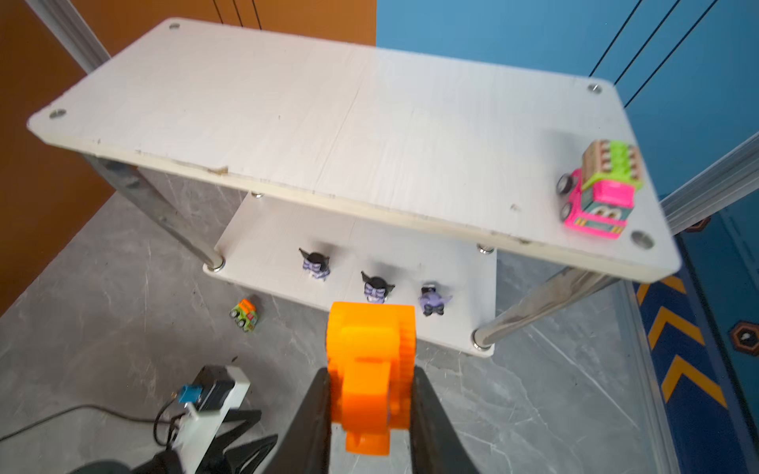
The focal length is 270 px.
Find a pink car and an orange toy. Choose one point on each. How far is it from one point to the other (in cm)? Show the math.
Pink car: at (597, 192), depth ≈ 15.5 cm
Orange toy: at (372, 352), depth ≈ 7.3 cm
Offset in the image plane ≈ 14.2 cm
Depth offset = 15.5 - 7.3 = 8.2 cm
Total distance = √(offset in the image plane² + depth offset²) = √(14.2² + 8.2²) = 16.4 cm
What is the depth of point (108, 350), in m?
0.461
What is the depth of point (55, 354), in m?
0.457
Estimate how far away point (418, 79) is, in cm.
26.1
